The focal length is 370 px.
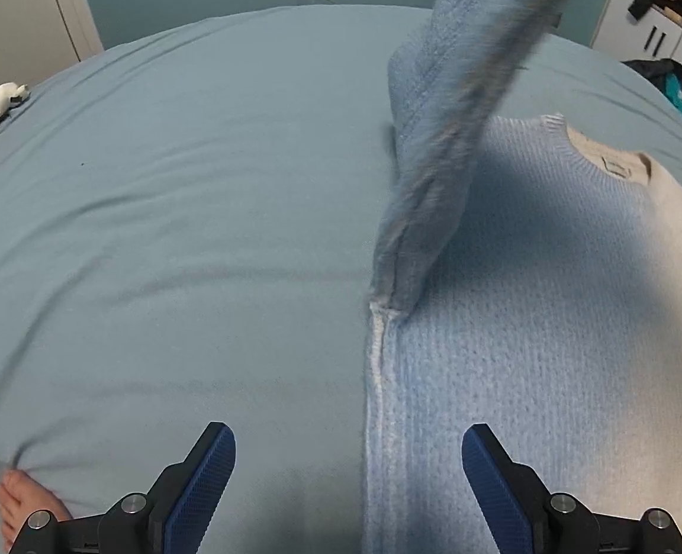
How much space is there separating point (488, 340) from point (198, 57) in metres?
0.569

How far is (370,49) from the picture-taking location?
1.534 feet

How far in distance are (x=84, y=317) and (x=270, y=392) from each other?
0.582 feet

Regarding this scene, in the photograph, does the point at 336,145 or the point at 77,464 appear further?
the point at 336,145

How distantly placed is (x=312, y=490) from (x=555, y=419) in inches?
6.61

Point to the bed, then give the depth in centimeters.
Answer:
(154,251), 27.8 centimeters

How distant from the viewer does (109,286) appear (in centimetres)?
26.2

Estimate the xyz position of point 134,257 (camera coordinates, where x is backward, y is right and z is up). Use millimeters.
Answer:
(-276, -176, 22)

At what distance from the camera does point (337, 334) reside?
240 millimetres

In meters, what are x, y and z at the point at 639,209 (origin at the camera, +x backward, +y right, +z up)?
(-0.321, 0.352, 0.096)

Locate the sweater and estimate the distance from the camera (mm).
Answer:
(551, 369), 220 mm

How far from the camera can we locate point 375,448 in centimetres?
19.8

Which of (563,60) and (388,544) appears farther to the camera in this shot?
(563,60)

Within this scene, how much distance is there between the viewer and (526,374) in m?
0.217

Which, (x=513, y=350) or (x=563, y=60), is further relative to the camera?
(x=563, y=60)

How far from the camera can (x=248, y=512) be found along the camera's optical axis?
0.183m

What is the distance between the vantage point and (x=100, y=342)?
23.8cm

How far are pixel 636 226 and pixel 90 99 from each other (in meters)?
0.775

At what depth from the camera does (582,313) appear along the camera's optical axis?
24.3 cm
